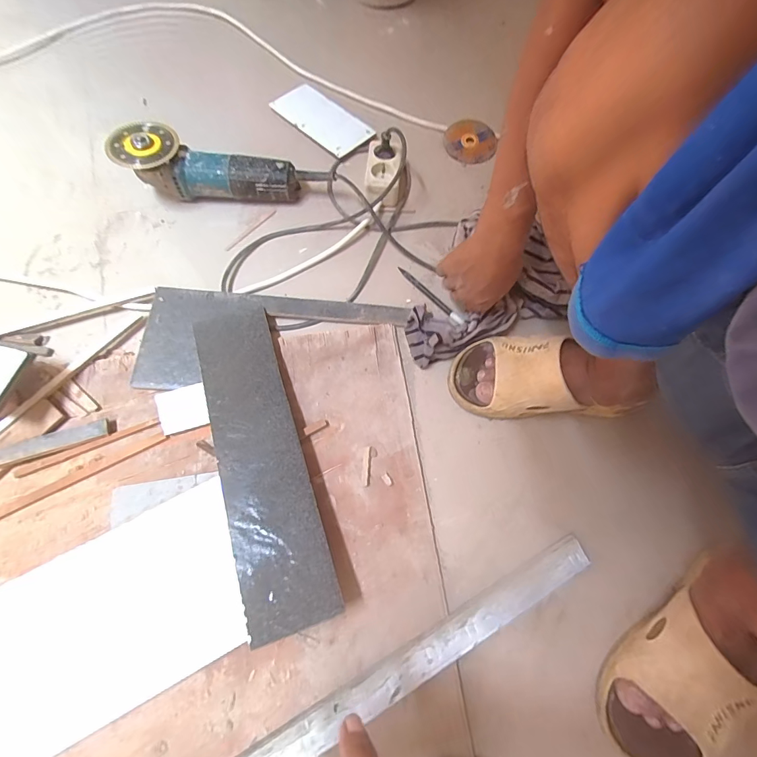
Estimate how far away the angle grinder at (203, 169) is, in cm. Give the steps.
Edges: (104, 143), (296, 200)
Physical size across the line of sight ≈ 31.2 cm
Size in the image = √((296 − 104)² + (200 − 143)²) = 200 px
Focal length ≈ 390 px
Depth = focal length × physical size ÷ size in the image = 390 × 31.2 ÷ 200 = 60.8 cm
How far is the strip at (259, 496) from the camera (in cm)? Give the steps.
Edges: (233, 309), (298, 632)
Physical size across the line of sight ≈ 38.7 cm
Size in the image = √((298 − 233)² + (632 − 309)²) = 329 px
Depth = focal length × physical size ÷ size in the image = 390 × 38.7 ÷ 329 = 45.9 cm
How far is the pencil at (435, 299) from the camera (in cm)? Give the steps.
Edges: (397, 267), (463, 323)
Physical size across the line of sight ≈ 13.2 cm
Size in the image = √((463 − 397)² + (323 − 267)²) = 87 px
Depth = focal length × physical size ÷ size in the image = 390 × 13.2 ÷ 87 = 59.2 cm
